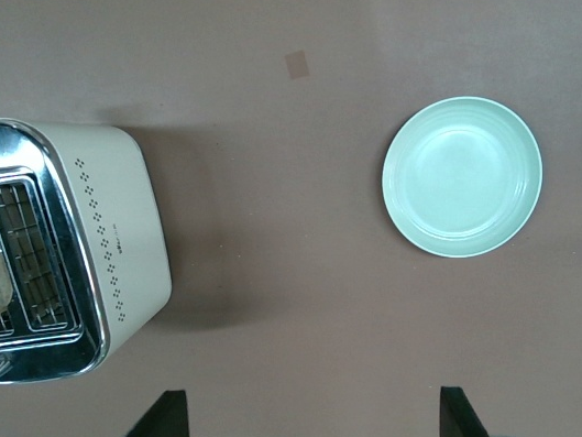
Which answer, right or left, is the true side of the gripper where the toaster sits in the camera view? Return JSON.
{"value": "left"}
Pushed sideways the short way to the frame's border, which border does the toaster hit, left or right? Return JSON.
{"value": "left"}
